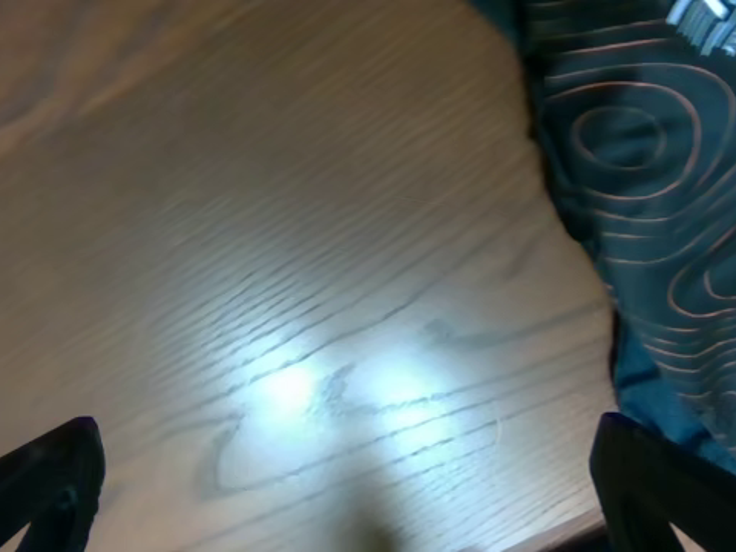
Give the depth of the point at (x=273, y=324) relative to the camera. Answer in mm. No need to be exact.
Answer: ~270 millimeters
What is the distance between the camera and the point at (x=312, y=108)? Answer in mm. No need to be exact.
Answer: ~235 millimeters
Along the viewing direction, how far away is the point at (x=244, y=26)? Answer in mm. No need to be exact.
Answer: ~219 millimeters
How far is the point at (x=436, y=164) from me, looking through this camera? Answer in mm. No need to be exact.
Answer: ~251 millimeters
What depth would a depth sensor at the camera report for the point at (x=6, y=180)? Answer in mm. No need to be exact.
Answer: ~229 millimeters
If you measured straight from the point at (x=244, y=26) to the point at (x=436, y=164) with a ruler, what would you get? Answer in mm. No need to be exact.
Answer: ~110 millimeters
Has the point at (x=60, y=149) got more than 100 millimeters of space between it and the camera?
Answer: yep
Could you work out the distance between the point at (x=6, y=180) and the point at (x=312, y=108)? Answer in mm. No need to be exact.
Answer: ~151 millimeters
